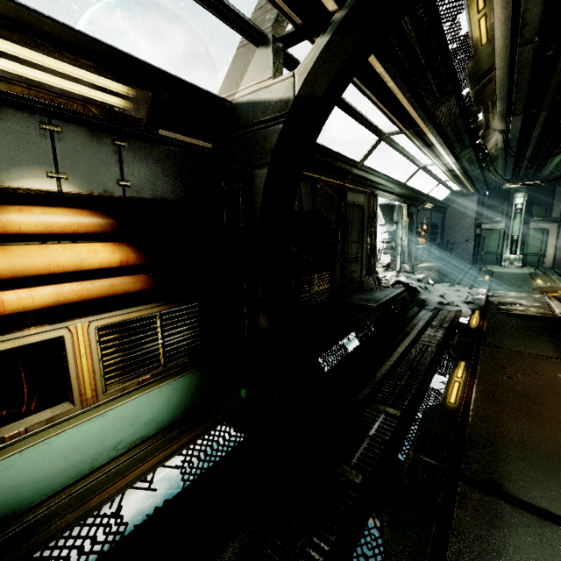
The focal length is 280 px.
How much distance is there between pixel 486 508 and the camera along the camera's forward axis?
2.18 m

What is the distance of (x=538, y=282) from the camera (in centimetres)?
1096

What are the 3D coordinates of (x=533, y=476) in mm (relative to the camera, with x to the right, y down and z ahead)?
(2220, 1720, 2463)

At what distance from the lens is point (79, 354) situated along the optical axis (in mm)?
2613

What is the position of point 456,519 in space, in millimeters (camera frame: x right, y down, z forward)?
(1320, 1795, 2107)

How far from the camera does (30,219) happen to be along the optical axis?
230 centimetres

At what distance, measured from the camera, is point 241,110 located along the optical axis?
3.14 metres

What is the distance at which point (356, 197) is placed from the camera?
23.5 feet

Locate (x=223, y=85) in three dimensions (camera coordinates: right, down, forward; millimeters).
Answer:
(-654, -2256, 3244)

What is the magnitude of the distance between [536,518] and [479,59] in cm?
545

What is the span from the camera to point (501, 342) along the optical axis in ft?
17.6

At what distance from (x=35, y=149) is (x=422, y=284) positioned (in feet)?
30.4

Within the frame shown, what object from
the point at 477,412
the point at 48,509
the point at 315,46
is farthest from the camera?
the point at 477,412

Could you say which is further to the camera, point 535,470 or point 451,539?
point 535,470

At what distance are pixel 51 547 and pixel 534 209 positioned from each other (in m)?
20.8

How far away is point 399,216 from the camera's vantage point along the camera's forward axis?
35.7 ft

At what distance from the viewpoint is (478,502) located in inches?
87.9

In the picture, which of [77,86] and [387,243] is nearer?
[77,86]

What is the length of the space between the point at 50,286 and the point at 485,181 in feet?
54.2

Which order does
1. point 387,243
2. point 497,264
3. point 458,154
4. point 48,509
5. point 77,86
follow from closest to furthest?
point 48,509 → point 77,86 → point 458,154 → point 387,243 → point 497,264

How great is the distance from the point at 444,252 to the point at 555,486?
1660cm

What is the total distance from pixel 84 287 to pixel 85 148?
127cm

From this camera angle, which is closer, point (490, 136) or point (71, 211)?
point (71, 211)
